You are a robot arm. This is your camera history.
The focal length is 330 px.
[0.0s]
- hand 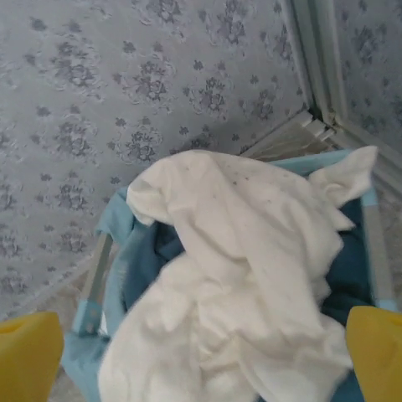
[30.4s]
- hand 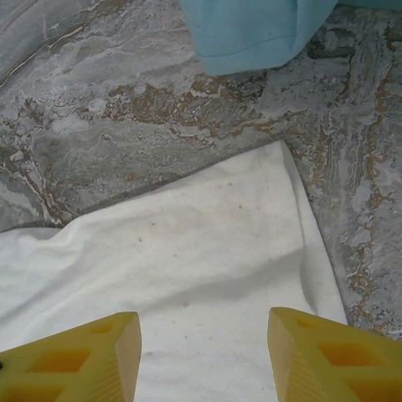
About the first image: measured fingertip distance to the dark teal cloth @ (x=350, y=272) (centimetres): 21.9
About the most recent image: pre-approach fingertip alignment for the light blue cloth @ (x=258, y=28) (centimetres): right: 2.6, then up: 8.0
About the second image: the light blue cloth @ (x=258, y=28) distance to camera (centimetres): 15.0
